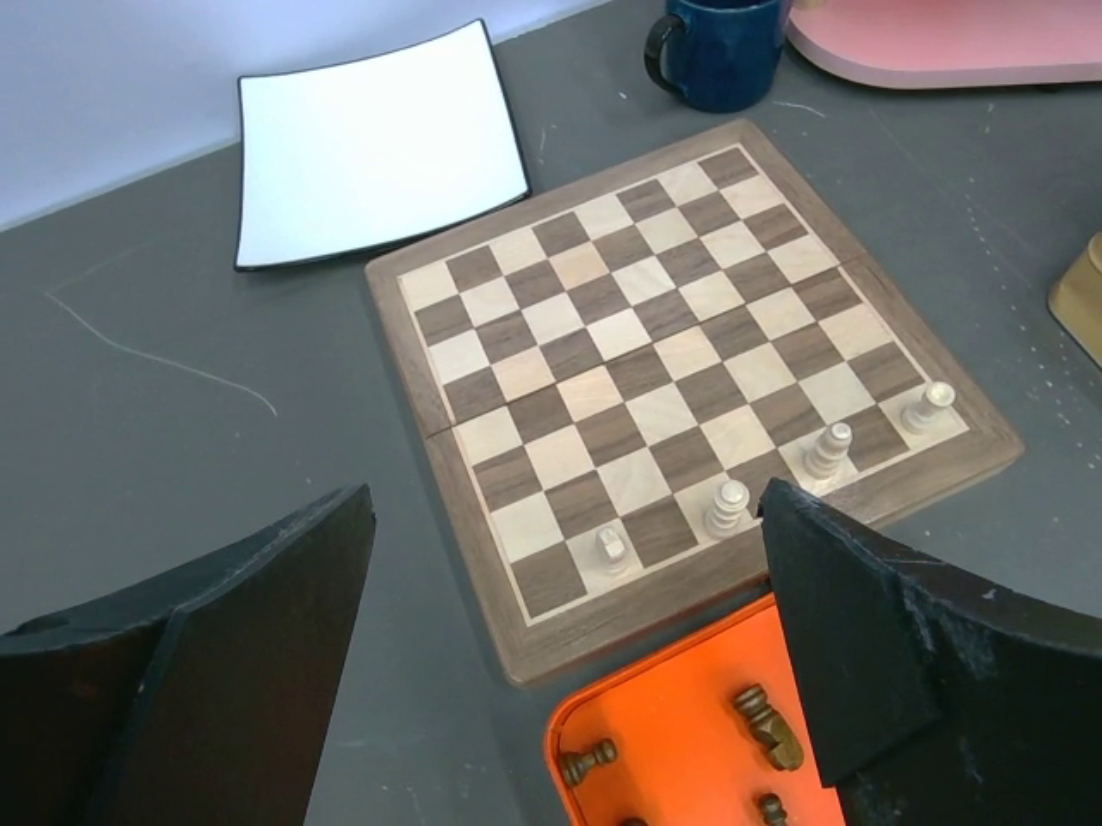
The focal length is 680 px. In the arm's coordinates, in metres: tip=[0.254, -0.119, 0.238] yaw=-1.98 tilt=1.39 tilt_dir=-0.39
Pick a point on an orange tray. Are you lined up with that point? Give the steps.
Orange tray: at (691, 766)
Spot straight below the gripper: (616, 668)
Error right in the picture ≈ 0.033 m
Error up in the picture ≈ -0.044 m
Picture right, in the arm's axes = (cos(yaw), sin(yaw)) = (cos(-1.98), sin(-1.98)) = (-0.398, -0.917)
Picture up, in the arm's axes = (-sin(yaw), cos(yaw)) = (0.917, -0.398)
Move = error right × picture right + error up × picture up = 0.033 × (-0.398, -0.917) + (-0.044) × (0.917, -0.398) = (-0.053, -0.013) m
Target = tip + move = (0.254, -0.119) + (-0.053, -0.013) = (0.201, -0.132) m
Distance to move = √((-0.053)² + (-0.013)²) = 0.055 m
Lined up (within 0.02 m)? 0.055 ≥ 0.02, so no
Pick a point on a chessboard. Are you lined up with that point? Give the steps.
Chessboard: at (637, 339)
Spot straight below the gripper: (616, 668)
Error right in the picture ≈ 0.020 m
Error up in the picture ≈ 0.179 m
Picture right, in the arm's axes = (cos(yaw), sin(yaw)) = (cos(-1.98), sin(-1.98)) = (-0.398, -0.917)
Picture up, in the arm's axes = (-sin(yaw), cos(yaw)) = (0.917, -0.398)
Move = error right × picture right + error up × picture up = 0.020 × (-0.398, -0.917) + 0.179 × (0.917, -0.398) = (0.156, -0.090) m
Target = tip + move = (0.254, -0.119) + (0.156, -0.090) = (0.410, -0.209) m
Distance to move = √(0.156² + (-0.090)²) = 0.180 m
Lined up (within 0.02 m)? 0.180 ≥ 0.02, so no
